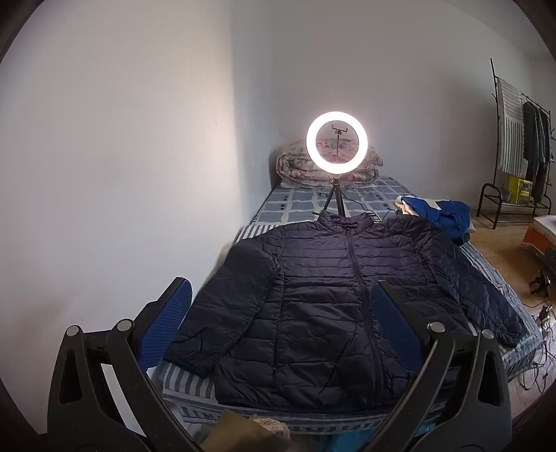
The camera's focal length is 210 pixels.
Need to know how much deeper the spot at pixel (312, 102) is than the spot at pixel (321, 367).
129 cm
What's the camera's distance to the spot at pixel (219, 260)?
70 cm
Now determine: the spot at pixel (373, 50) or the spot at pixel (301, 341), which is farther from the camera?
The spot at pixel (373, 50)
